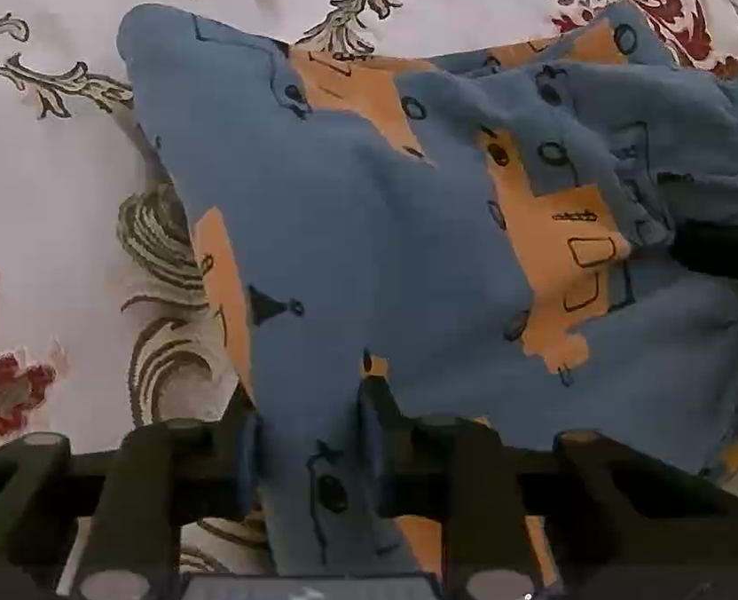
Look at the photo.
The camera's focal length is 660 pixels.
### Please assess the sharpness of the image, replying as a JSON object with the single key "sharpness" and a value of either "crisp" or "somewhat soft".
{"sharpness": "somewhat soft"}

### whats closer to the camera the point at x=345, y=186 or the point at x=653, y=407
point at x=345, y=186

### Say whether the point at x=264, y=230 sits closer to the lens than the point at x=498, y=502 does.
nope

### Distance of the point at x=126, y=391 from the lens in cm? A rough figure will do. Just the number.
17

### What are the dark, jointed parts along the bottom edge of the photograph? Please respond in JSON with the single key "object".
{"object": "gripper jaws"}

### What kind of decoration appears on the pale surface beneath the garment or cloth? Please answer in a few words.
Scrolling floral motifs

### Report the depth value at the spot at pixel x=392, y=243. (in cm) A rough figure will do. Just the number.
17

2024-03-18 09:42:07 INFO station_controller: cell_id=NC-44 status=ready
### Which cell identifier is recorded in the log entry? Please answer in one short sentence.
The recorded cell identifier is NC-44.

